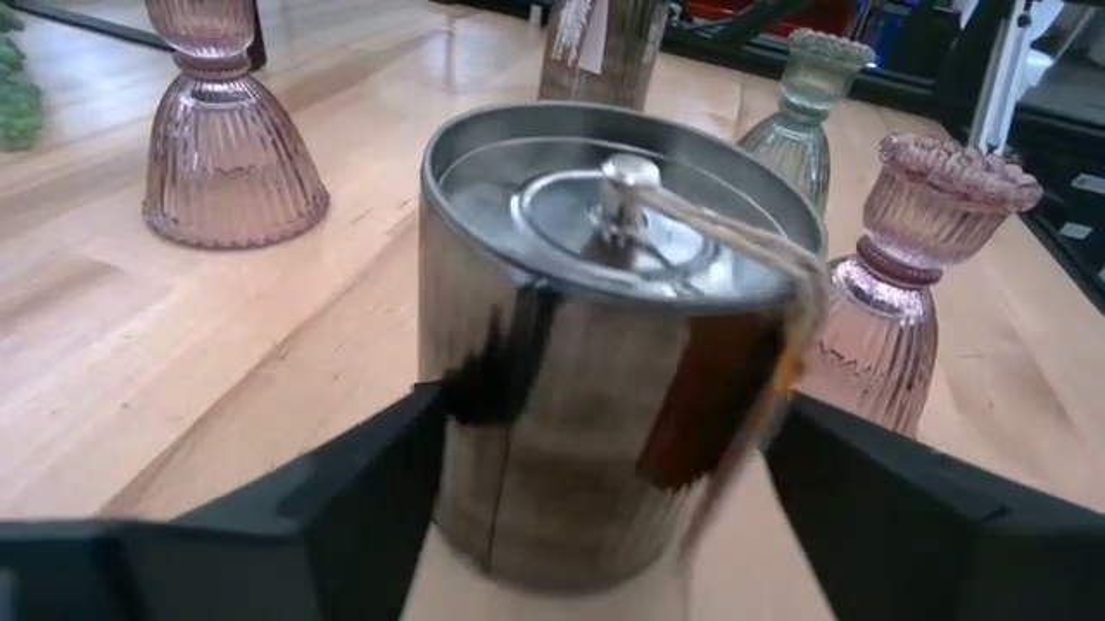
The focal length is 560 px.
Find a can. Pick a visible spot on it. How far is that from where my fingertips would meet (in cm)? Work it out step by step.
Where the fingertips would meet: pixel (609, 414), depth ~ 11.0 cm
Can: pixel (599, 345), depth ~ 8.5 cm
Forward = object depth - fingertip depth = 8.5 - 11.0 = -2.5 cm
Right of the fingertips ~ -0.4 cm
Down from the fingertips ~ -1.5 cm
Distance = sqrt(forward**2 + right**2 + down**2) = sqrt((-2.5)**2 + (-0.4)**2 + (-1.5)**2) = 2.9 cm
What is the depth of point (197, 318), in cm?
18.5
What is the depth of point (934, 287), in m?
0.281
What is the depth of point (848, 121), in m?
0.490
